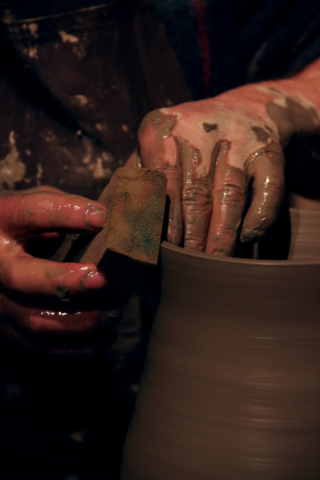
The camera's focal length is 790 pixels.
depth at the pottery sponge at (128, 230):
0.50 metres
